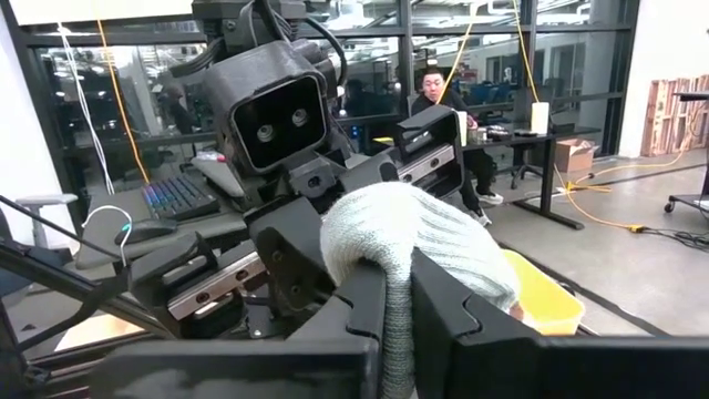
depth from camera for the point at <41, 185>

255.5 centimetres

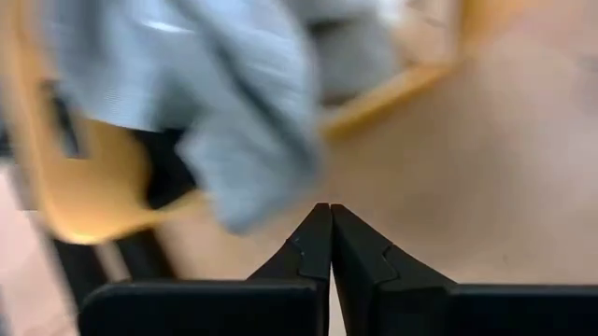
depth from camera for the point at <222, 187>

11.0 centimetres

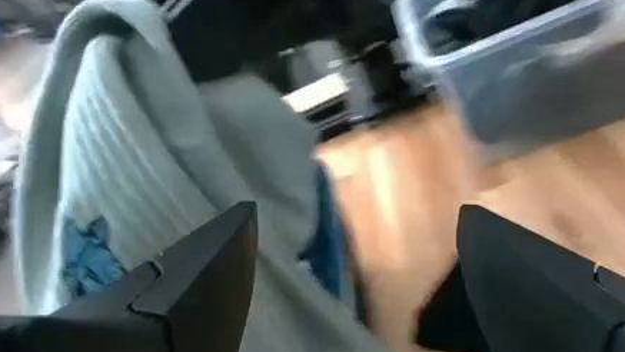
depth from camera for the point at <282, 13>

16.9 centimetres

